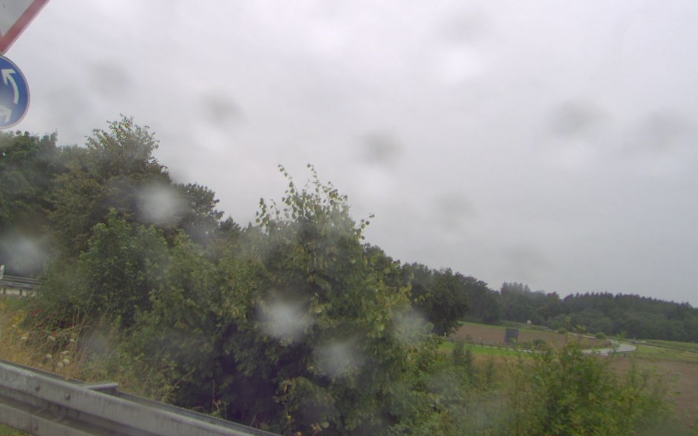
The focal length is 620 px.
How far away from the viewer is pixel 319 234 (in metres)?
8.27

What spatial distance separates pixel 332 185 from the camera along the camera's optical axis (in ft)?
27.7

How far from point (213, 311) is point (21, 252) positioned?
4444cm

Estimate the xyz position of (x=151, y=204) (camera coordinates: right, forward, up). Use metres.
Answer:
(-6.42, 19.69, 0.45)

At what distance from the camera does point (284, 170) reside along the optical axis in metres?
8.18

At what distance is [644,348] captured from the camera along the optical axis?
5.58 meters

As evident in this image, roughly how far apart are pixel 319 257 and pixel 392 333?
1.44 meters

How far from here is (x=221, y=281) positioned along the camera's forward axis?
864cm

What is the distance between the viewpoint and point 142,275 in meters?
11.8

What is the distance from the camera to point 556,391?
558 cm

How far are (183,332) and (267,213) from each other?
6.64 feet

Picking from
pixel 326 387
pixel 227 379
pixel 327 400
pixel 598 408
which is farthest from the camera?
pixel 227 379

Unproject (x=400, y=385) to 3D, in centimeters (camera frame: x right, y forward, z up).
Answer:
(67, 822, -213)

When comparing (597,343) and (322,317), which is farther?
(322,317)

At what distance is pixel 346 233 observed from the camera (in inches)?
315

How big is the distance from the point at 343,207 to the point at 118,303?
5753mm

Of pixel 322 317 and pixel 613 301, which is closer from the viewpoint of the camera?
pixel 613 301

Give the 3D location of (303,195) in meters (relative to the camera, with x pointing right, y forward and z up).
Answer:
(-0.59, 7.96, 0.28)

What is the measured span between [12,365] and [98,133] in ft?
49.8

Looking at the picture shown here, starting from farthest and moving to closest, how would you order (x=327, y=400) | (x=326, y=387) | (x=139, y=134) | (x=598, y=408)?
(x=139, y=134) > (x=326, y=387) > (x=327, y=400) > (x=598, y=408)

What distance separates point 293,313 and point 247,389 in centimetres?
166

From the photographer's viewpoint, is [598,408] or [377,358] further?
[377,358]

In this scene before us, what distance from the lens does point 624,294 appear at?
5755 millimetres
